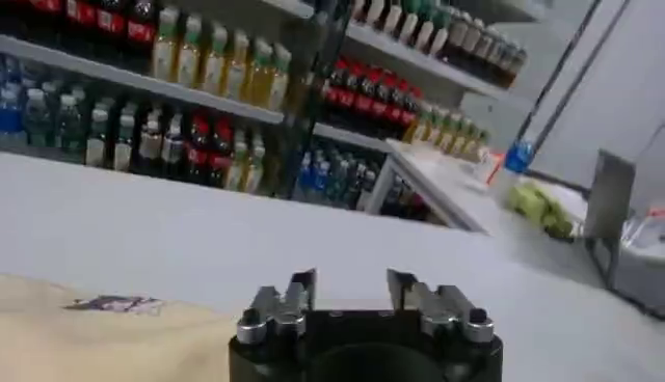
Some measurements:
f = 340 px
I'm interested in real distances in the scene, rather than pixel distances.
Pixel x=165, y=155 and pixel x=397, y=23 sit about 93.8 cm from each other.
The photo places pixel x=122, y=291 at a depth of 27.8 cm.
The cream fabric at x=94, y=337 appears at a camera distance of 23.7 cm.
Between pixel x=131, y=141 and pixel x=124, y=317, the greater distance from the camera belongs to pixel x=131, y=141.
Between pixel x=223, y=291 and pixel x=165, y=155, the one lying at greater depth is pixel x=165, y=155.
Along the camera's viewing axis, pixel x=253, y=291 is 33.2 cm out.
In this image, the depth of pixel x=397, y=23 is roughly 123.9 cm.
